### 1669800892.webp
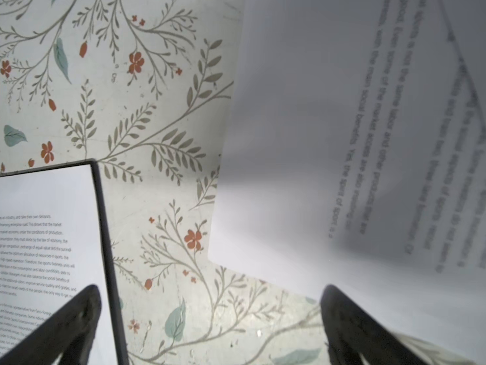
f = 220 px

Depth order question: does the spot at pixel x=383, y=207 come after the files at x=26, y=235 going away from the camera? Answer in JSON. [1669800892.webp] {"result": false}
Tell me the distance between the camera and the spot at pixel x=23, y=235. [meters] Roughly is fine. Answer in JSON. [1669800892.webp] {"result_m": 0.18}
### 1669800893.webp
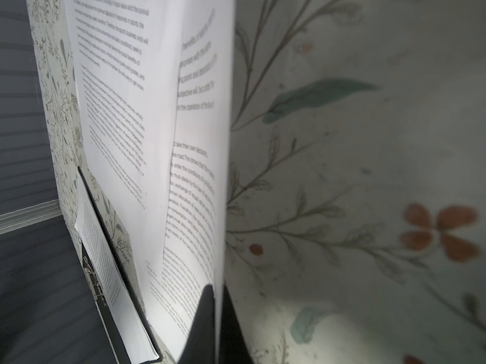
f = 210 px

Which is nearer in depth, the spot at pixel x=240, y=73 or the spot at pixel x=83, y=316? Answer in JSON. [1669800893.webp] {"result": "spot at pixel x=240, y=73"}
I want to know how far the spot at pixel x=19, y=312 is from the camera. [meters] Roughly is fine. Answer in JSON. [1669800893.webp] {"result_m": 0.59}
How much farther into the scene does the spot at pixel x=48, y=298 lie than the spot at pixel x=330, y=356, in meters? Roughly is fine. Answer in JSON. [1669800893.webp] {"result_m": 0.55}
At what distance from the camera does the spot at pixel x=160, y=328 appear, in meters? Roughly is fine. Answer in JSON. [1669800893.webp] {"result_m": 0.23}
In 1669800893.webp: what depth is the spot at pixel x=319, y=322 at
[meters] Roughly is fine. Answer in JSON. {"result_m": 0.09}
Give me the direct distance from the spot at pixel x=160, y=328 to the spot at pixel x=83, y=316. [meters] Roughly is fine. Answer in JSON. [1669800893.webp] {"result_m": 0.69}
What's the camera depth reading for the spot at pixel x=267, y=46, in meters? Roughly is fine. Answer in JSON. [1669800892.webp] {"result_m": 0.11}
